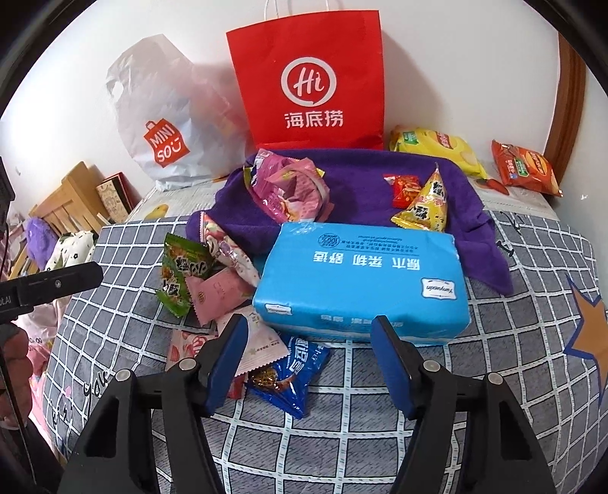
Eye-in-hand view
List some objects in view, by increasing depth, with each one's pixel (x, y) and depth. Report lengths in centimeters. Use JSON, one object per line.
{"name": "blue snack bag", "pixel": [284, 383], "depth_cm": 15.7}
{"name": "blue tissue pack", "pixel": [318, 279], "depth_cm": 16.2}
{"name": "pink snack packet", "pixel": [264, 346], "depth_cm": 16.8}
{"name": "pink snack packet", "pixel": [183, 344], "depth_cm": 18.1}
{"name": "pink snack packet", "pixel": [212, 298], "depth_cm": 19.5}
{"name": "green snack bag", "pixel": [183, 258], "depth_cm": 21.1}
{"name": "yellow snack bag", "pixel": [428, 211], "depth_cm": 23.2}
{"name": "red candy packet", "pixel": [406, 189], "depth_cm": 27.8}
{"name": "white plastic bag", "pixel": [174, 124], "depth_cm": 30.4}
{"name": "purple towel", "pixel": [360, 193], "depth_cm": 31.3}
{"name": "yellow snack bag", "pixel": [417, 141], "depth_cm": 33.7}

